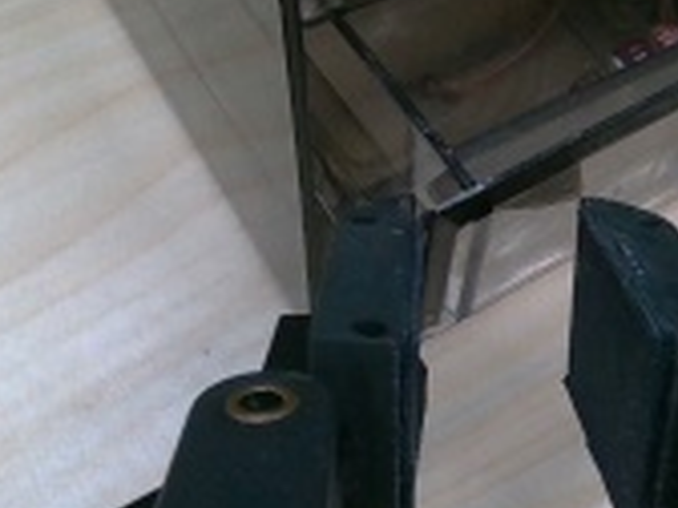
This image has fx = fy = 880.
camera depth of the spot at pixel (264, 127)	10 centimetres
viewer distance to the spot at pixel (538, 54)	18 centimetres
proximity winner the spot at pixel (470, 22) vs the spot at pixel (110, 393)	the spot at pixel (110, 393)
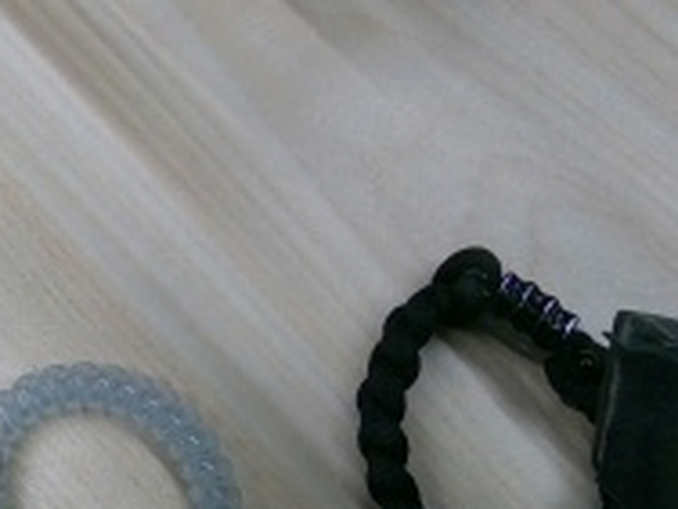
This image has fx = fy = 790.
camera depth of the spot at pixel (589, 196)	16 centimetres
viewer distance to the spot at pixel (672, 52)	17 centimetres
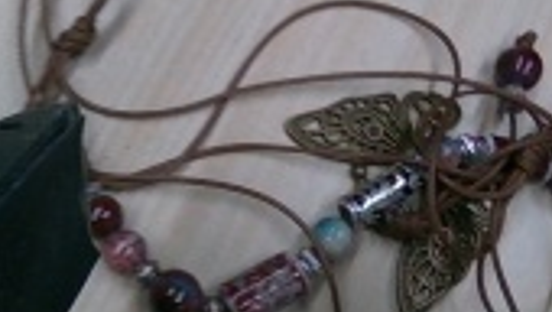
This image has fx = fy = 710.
camera depth of the spot at pixel (105, 290)	13 centimetres
viewer distance to the spot at pixel (30, 82)	14 centimetres
